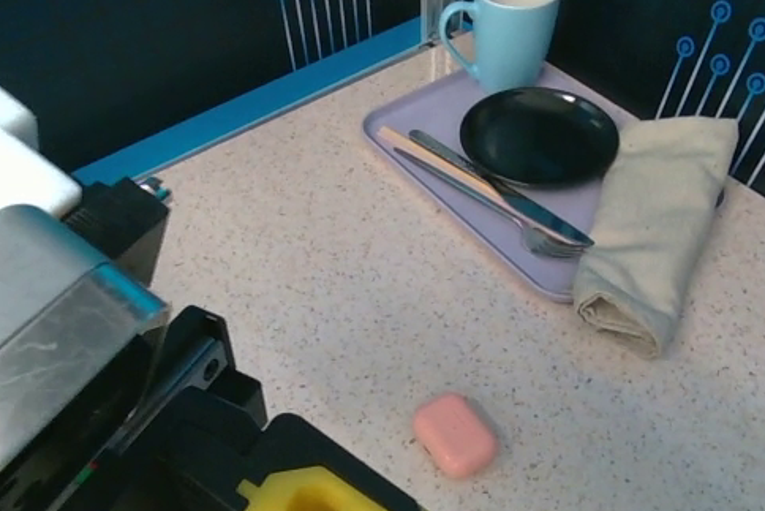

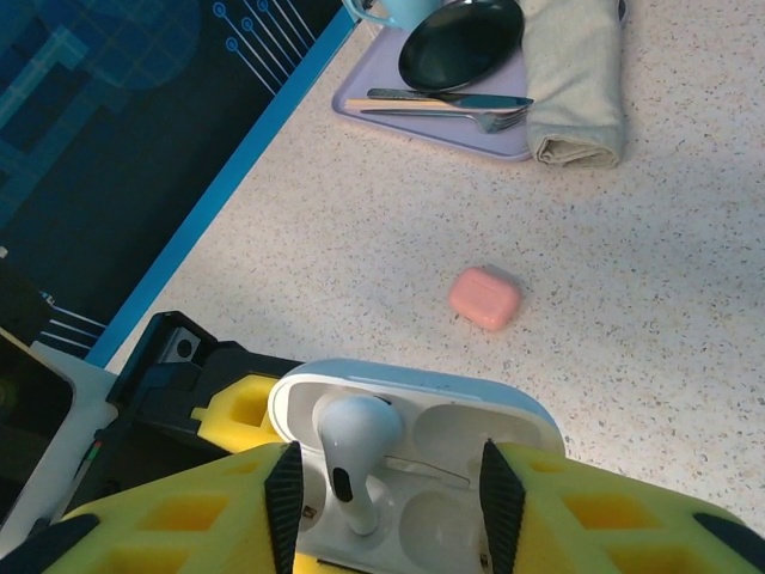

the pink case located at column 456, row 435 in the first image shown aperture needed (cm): 5
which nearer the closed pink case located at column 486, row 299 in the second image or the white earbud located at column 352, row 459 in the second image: white earbud
